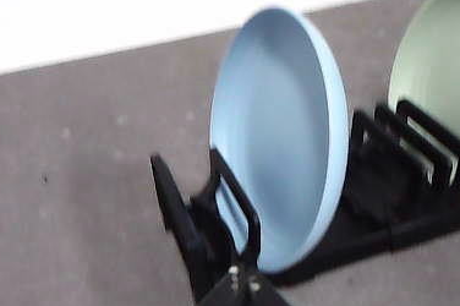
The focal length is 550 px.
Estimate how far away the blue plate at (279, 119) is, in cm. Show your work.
Real span: about 19.0 cm
Opposite edges: (279, 7), (279, 269)
Span in the image = 269 - 7 = 262 px
Distance = focal length * real span / span in the image = 550 * 19.0 / 262 = 39.9 cm
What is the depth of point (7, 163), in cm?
59.2
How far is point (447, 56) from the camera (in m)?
0.52
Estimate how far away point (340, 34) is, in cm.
78.9
